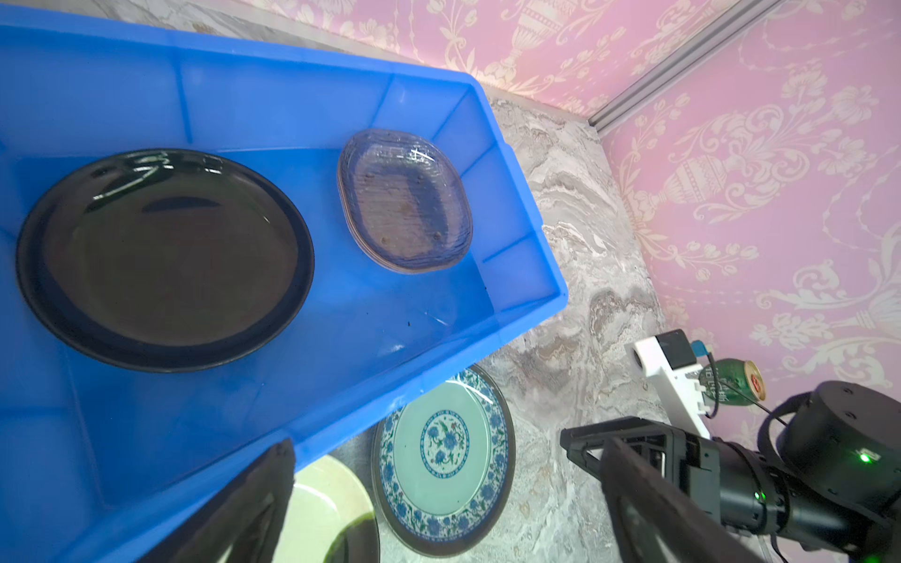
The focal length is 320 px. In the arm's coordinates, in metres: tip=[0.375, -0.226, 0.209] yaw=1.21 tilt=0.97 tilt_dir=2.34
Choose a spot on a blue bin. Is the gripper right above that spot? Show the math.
Blue bin: at (120, 444)
Where the gripper would land: (347, 438)
Gap right in the image ≈ -0.108 m
Gap up in the image ≈ -0.003 m
Image right, in the arm's axes = (cos(yaw), sin(yaw)) = (cos(1.21), sin(1.21)) = (0.353, 0.936)
Image up, in the arm's axes = (-sin(yaw), cos(yaw)) = (-0.936, 0.353)
Move = gap right × image right + gap up × image up = -0.108 × (0.353, 0.936) + (-0.003) × (-0.936, 0.353) = (-0.035, -0.102) m
New position = tip + move = (0.375, -0.226) + (-0.035, -0.102) = (0.340, -0.328) m
Length of the move = √((-0.035)² + (-0.102)²) = 0.108 m
Lined up (within 0.02 m)? 0.108 ≥ 0.02, so no
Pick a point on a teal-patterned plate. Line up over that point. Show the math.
Teal-patterned plate: at (446, 444)
Where the gripper would land: (347, 438)
Gap right in the image ≈ 0.123 m
Gap up in the image ≈ -0.014 m
Image right, in the arm's axes = (cos(yaw), sin(yaw)) = (cos(1.21), sin(1.21)) = (0.353, 0.936)
Image up, in the arm's axes = (-sin(yaw), cos(yaw)) = (-0.936, 0.353)
Move = gap right × image right + gap up × image up = 0.123 × (0.353, 0.936) + (-0.014) × (-0.936, 0.353) = (0.057, 0.110) m
New position = tip + move = (0.375, -0.226) + (0.057, 0.110) = (0.432, -0.116) m
Length of the move = √(0.057² + 0.110²) = 0.124 m
Lined up already (within 0.02 m)? 0.124 ≥ 0.02, so no
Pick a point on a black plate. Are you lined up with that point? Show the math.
Black plate: at (164, 256)
Where the gripper would land: (347, 438)
Gap right in the image ≈ -0.112 m
Gap up in the image ≈ 0.103 m
Image right, in the arm's axes = (cos(yaw), sin(yaw)) = (cos(1.21), sin(1.21)) = (0.353, 0.936)
Image up, in the arm's axes = (-sin(yaw), cos(yaw)) = (-0.936, 0.353)
Move = gap right × image right + gap up × image up = -0.112 × (0.353, 0.936) + 0.103 × (-0.936, 0.353) = (-0.136, -0.068) m
New position = tip + move = (0.375, -0.226) + (-0.136, -0.068) = (0.239, -0.294) m
Length of the move = √((-0.136)² + (-0.068)²) = 0.152 m
Lined up (within 0.02 m)? 0.152 ≥ 0.02, so no
